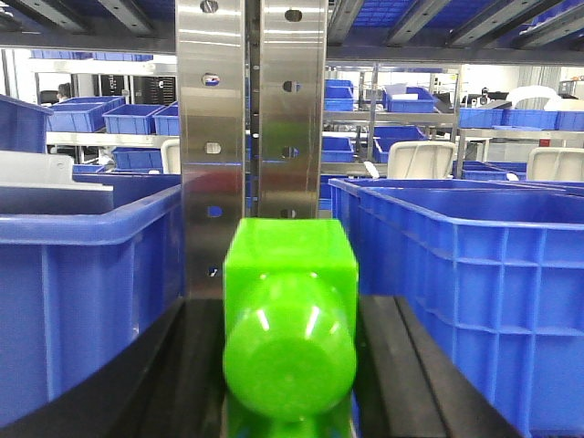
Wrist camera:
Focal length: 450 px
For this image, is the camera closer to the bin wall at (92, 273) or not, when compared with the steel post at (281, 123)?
yes
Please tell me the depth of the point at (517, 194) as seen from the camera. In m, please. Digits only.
0.736
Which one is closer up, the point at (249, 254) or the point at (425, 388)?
point at (425, 388)
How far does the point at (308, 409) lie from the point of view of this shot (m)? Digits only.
0.090
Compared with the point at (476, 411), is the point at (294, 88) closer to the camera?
no
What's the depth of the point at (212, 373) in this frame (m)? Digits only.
0.092
